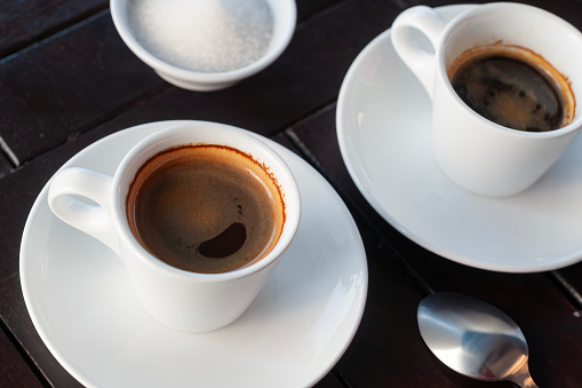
* **the cup handle at x=413, y=48 distance from the espresso coffee at x=205, y=208 (inches):** 4.7
* **the white espresso cup at x=146, y=268 breadth (inches):** 2.6
* **the espresso coffee at x=205, y=208 real width (inches):** 2.2
